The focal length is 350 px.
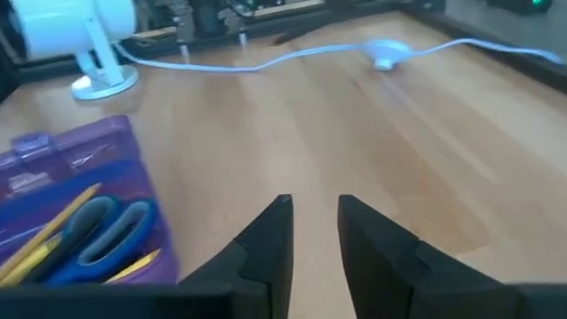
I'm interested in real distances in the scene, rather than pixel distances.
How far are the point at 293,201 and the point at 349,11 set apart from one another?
1.646ft

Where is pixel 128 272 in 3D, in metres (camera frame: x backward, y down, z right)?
(-0.233, 0.074, -0.102)

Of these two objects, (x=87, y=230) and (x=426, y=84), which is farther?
(x=426, y=84)

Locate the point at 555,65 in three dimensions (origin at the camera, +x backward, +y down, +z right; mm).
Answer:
(-401, -109, 316)

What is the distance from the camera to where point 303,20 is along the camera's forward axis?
66.2cm

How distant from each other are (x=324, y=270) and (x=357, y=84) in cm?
28.6

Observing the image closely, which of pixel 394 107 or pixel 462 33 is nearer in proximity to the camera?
pixel 394 107

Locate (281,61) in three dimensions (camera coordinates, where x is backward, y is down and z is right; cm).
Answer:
(-55.1, -15.3, -0.3)

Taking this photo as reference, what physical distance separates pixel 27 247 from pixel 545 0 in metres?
3.706

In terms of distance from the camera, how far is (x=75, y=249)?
0.250m

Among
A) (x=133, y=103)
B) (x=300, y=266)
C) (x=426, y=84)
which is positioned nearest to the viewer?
(x=300, y=266)

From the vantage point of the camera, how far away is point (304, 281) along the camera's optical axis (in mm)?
239

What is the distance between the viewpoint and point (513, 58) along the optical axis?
438 mm

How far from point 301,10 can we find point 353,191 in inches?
19.52

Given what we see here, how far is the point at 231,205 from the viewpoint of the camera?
1.008 feet

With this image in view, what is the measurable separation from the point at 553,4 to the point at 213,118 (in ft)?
11.658

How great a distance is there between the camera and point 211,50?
2.051 feet

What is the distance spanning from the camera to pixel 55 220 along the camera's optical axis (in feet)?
0.906

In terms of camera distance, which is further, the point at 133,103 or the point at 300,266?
the point at 133,103

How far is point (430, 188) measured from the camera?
29.4 cm

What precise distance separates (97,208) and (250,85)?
0.914 ft

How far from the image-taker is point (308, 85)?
1.555 feet

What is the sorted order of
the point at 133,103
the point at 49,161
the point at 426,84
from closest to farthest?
the point at 49,161
the point at 426,84
the point at 133,103
